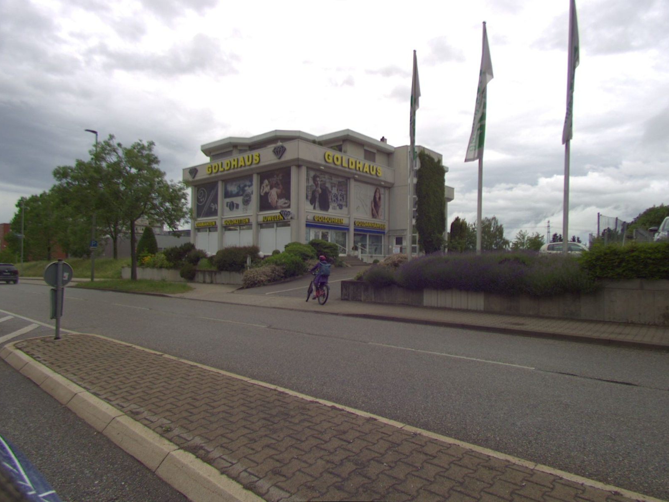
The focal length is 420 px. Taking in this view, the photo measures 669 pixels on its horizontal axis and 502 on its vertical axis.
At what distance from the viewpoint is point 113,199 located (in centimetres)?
2398

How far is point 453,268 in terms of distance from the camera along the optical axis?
40.9ft

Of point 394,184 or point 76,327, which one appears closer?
point 76,327

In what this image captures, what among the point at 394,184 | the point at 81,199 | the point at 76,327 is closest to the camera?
the point at 76,327

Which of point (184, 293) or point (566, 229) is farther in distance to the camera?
point (184, 293)

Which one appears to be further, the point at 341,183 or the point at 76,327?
the point at 341,183

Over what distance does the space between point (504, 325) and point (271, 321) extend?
227 inches

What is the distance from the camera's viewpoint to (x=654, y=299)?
9265 millimetres

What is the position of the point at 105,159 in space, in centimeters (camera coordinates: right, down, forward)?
(-1340, -522, 2476)

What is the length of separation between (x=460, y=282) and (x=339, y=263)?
18.1 metres

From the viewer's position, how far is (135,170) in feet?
76.2

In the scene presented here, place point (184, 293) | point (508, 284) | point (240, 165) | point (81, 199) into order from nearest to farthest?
point (508, 284), point (184, 293), point (81, 199), point (240, 165)

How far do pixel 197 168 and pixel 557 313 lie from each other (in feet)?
124

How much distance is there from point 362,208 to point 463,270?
90.9ft

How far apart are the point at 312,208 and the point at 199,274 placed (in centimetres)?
1024

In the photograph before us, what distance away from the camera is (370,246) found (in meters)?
41.5

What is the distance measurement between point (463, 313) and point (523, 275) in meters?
1.89

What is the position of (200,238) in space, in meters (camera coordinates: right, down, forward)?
(-13.55, -1.24, 42.66)

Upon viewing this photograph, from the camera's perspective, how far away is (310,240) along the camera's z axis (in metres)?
34.3

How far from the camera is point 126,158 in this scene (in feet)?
89.5

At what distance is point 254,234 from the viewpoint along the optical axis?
36.2 meters

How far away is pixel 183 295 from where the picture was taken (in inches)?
794

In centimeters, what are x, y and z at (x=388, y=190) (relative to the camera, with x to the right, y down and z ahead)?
(558, -606, 4252)
